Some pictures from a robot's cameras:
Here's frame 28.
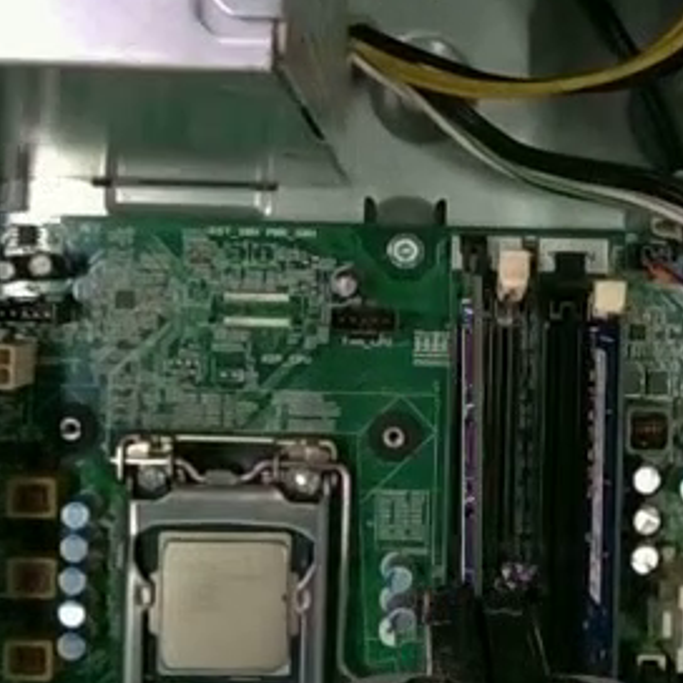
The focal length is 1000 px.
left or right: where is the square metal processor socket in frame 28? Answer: Left
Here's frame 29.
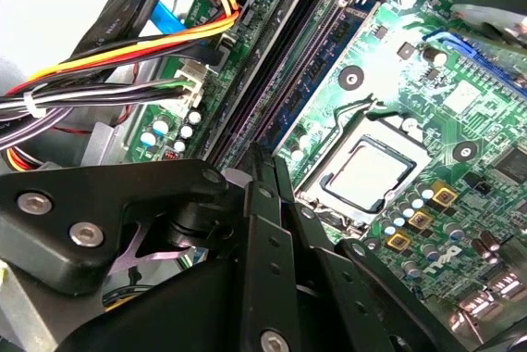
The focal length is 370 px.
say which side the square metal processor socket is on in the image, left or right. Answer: Right
